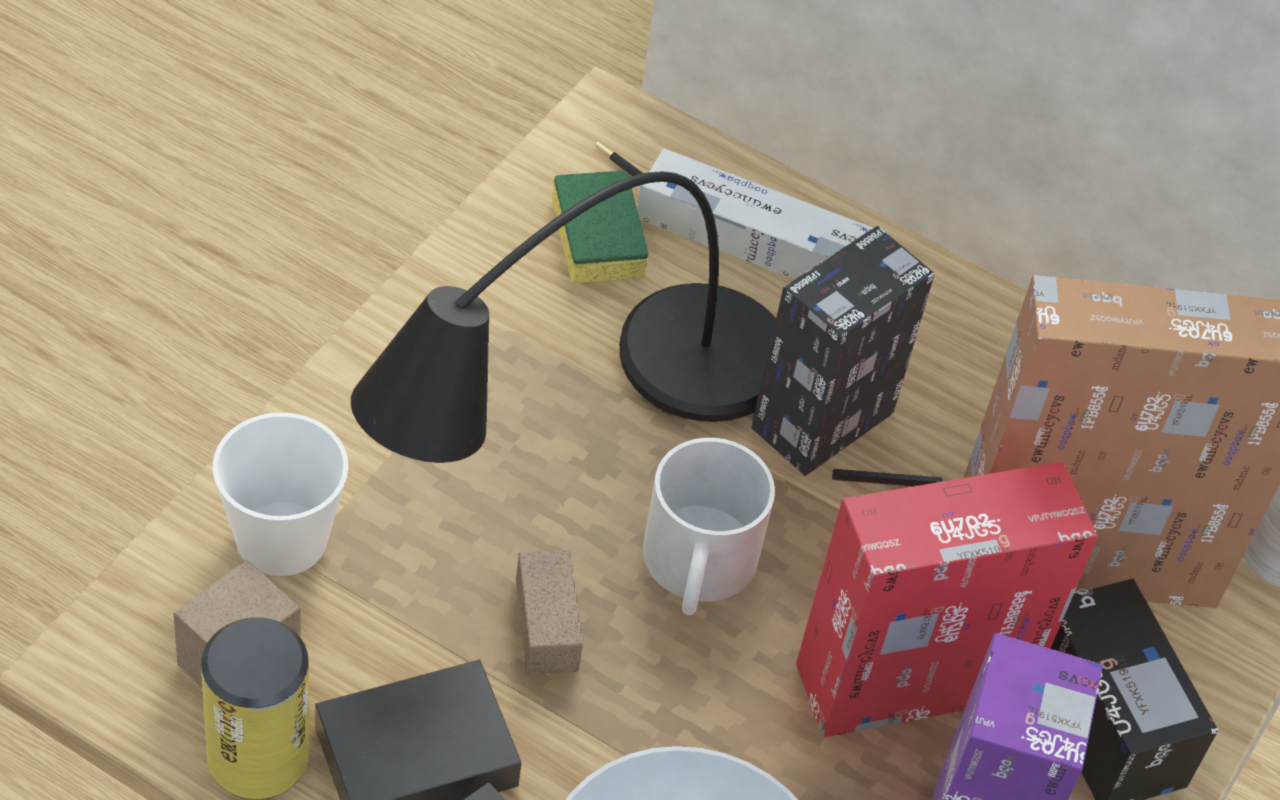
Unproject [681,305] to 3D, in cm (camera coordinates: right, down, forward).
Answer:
(3.2, -7.2, 189.8)

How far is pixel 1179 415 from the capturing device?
63.94 inches

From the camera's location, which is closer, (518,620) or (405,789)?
(405,789)

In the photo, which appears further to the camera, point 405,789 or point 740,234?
point 740,234

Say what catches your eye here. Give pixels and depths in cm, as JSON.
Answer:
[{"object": "mug", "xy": [712, 502], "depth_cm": 179.4}]

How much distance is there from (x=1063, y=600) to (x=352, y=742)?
473mm

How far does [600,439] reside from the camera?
183.3 centimetres

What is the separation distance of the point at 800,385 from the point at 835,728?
24.9cm

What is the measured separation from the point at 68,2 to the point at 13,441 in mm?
752

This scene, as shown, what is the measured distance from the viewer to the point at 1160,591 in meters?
1.780

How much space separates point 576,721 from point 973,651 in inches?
10.63

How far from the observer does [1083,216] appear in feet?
6.723

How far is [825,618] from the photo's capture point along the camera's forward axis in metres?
1.647

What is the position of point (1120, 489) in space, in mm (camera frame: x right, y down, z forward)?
(325, 61, 1689)

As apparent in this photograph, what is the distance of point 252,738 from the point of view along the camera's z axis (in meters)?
1.556

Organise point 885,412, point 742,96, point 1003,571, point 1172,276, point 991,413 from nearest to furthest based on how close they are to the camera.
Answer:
point 1003,571
point 991,413
point 885,412
point 1172,276
point 742,96

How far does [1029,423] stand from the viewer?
5.370ft

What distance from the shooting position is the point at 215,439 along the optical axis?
296.2 centimetres
